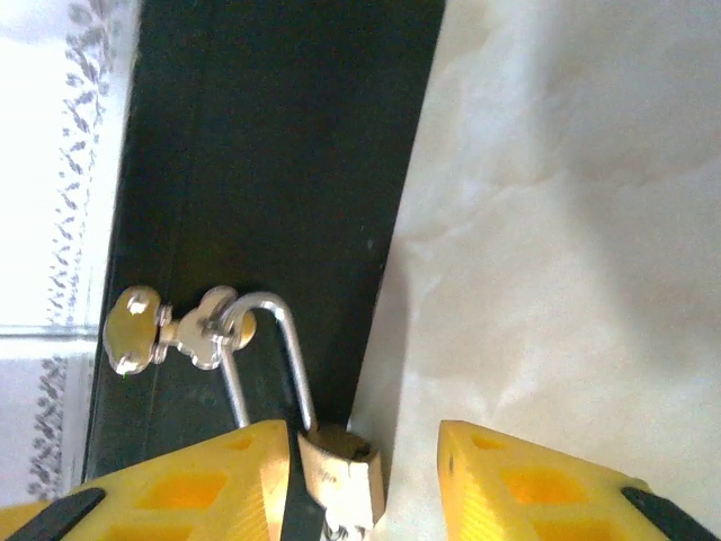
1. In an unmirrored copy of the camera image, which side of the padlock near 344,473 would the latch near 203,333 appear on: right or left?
left
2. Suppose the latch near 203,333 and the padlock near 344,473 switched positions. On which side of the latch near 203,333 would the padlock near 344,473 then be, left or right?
left
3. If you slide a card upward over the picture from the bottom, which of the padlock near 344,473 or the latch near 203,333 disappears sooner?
the padlock
